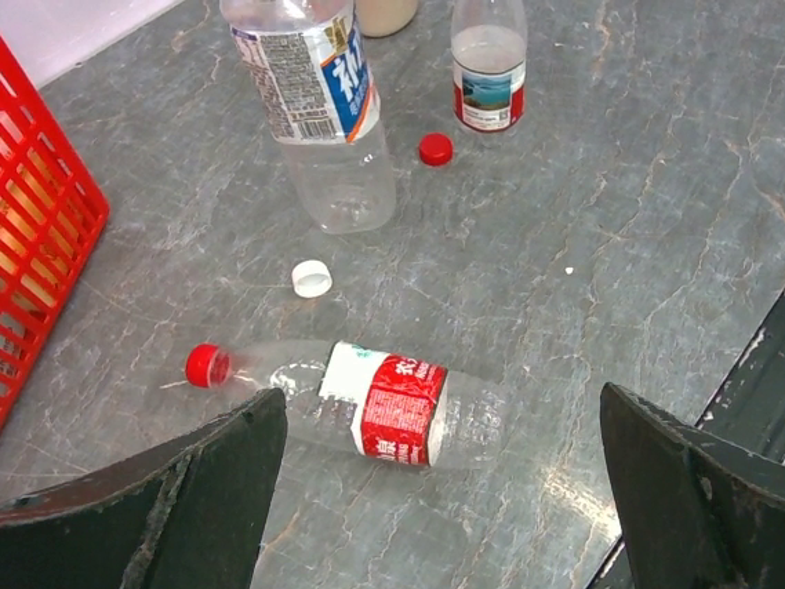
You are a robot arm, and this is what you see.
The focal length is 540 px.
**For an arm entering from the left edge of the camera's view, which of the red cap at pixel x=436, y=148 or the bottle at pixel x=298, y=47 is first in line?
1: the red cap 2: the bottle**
2

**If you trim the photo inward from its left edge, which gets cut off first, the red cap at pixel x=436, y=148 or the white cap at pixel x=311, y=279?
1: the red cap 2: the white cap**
2

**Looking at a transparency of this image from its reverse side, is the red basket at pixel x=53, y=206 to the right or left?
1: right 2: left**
1

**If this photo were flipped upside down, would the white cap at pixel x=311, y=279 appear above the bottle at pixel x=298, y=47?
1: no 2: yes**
2

